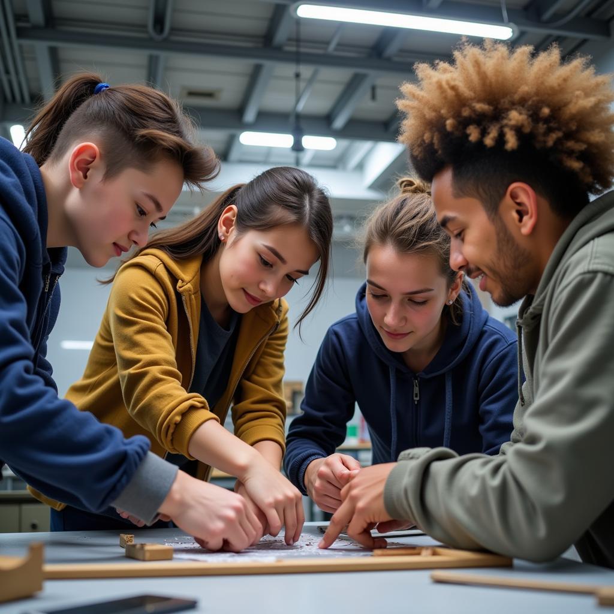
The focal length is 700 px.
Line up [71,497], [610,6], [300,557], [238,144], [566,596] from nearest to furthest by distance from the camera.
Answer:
[566,596]
[300,557]
[71,497]
[610,6]
[238,144]

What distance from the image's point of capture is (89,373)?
1.59m

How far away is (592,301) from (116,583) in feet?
2.26

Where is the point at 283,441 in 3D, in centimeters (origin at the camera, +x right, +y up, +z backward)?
(-5, -31, -161)

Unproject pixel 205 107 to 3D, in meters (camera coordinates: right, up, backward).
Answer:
(-0.81, 1.60, -5.56)

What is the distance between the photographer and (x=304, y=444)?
1715mm

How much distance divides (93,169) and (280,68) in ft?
12.8

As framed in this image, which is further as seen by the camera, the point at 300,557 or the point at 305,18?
the point at 305,18

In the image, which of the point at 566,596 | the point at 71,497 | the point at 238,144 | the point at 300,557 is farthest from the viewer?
the point at 238,144

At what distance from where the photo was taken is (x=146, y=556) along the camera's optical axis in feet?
3.23

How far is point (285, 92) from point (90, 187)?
170 inches

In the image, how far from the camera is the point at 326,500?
147 centimetres

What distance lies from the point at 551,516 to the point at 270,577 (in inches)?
14.2

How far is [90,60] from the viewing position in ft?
16.2

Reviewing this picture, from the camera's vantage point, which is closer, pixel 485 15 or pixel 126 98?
pixel 126 98

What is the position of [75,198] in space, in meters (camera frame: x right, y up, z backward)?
(-0.44, 0.21, -1.33)

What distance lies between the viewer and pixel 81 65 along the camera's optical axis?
16.3ft

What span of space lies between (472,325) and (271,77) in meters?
3.86

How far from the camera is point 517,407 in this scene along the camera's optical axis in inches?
51.7

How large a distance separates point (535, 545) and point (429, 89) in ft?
2.52

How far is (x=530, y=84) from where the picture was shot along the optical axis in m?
1.13

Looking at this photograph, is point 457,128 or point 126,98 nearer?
point 457,128

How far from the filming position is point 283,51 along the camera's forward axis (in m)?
4.50
